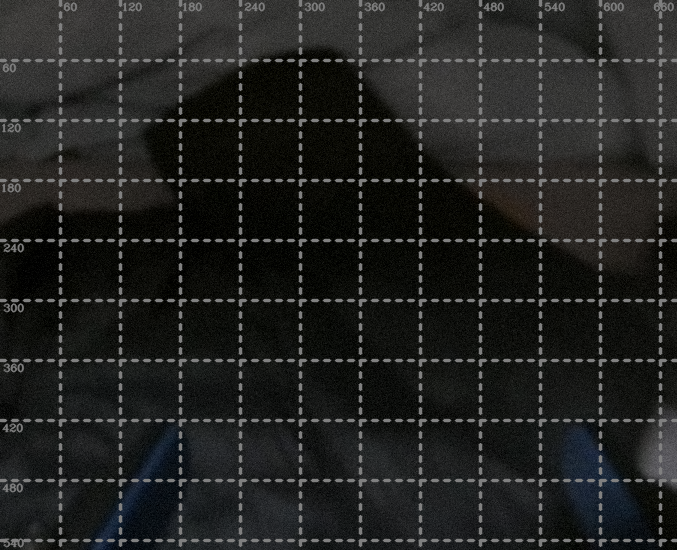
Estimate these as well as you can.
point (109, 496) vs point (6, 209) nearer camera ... point (109, 496)
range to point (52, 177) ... 45.2 cm
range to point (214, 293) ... 30.9 cm
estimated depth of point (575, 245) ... 36.3 cm
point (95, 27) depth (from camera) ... 40.4 cm
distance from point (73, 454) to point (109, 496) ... 17.2 cm
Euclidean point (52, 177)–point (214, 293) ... 26.2 cm
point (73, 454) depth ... 22.4 cm
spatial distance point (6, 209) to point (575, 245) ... 46.5 cm
